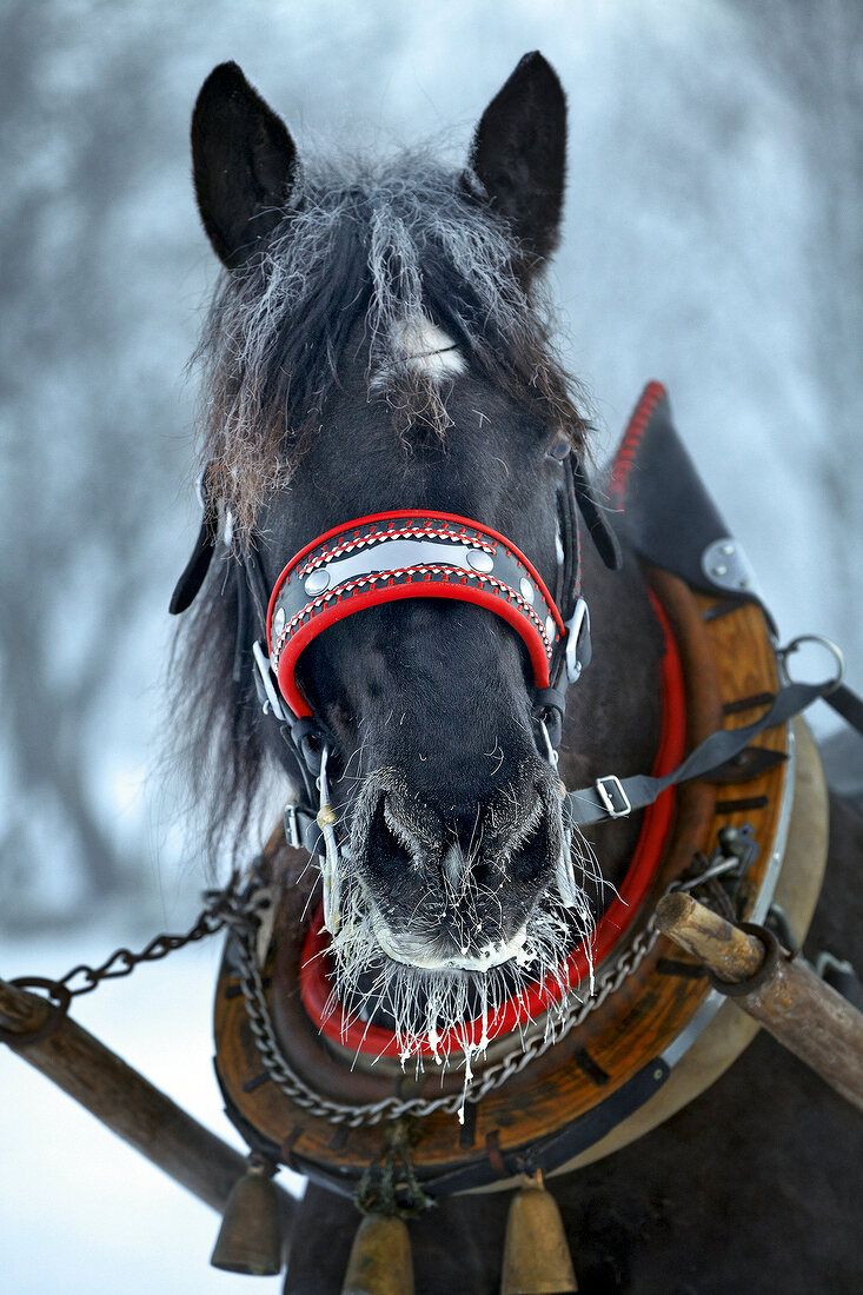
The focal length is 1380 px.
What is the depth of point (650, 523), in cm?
137.9
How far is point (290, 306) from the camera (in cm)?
103.8
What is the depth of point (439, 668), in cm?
89.8
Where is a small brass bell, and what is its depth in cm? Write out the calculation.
Pixel: (250, 1226)
Edges: (245, 1272), (258, 1155)
Size in pixels = sqrt((258 - 245)**2 + (1272 - 1155)**2) = 118 px
True size ~ 10.3 cm
Distance = focal length * true size / size in pixels = 1380 * 10.3 / 118 = 120.5 cm
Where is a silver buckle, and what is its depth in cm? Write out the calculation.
Pixel: (575, 638)
Edges: (573, 683), (581, 597)
Size in pixels = sqrt((581 - 573)**2 + (683 - 597)**2) = 86 px
True size ~ 6.6 cm
Distance = focal length * true size / size in pixels = 1380 * 6.6 / 86 = 105.9 cm
